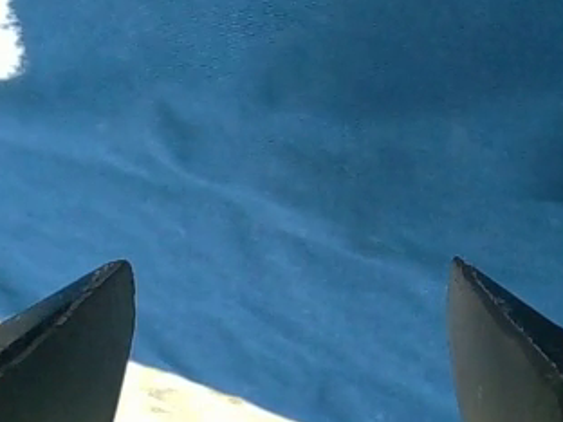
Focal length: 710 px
### Work out how far the spot at [109, 175] is from the camera's viewpoint. A rough figure will do.
approx. 21 cm

### Can you tell how far the spot at [163, 128] is from the camera? A rough figure will do.
approx. 19 cm

### Compute the depth of the spot at [498, 148] in camera coordinates. A rough figure will do.
approx. 15 cm

### Which has the lower depth value, the spot at [448, 229] or the spot at [29, 266]?
the spot at [448, 229]

### Is the spot at [163, 80] at a shallower depth than the spot at [213, 327]?
yes

